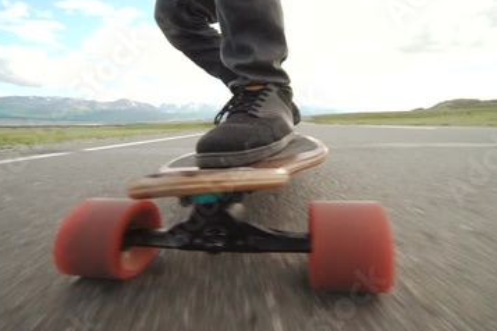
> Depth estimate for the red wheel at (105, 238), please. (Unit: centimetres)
around 31.5 cm
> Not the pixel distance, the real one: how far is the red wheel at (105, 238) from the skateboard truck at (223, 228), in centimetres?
around 8.8 cm
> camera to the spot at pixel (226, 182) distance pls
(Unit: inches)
around 12.7 in
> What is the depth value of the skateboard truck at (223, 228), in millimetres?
around 335 mm
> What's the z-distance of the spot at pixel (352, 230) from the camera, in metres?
around 0.307 m
